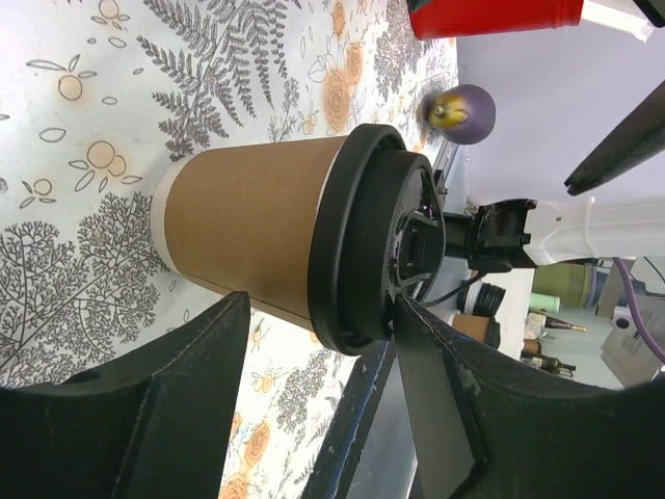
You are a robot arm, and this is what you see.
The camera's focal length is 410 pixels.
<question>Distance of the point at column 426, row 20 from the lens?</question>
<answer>About 412 millimetres.</answer>
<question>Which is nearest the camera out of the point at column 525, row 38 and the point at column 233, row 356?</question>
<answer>The point at column 233, row 356.</answer>
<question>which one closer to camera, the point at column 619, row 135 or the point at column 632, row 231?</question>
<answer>The point at column 619, row 135.</answer>
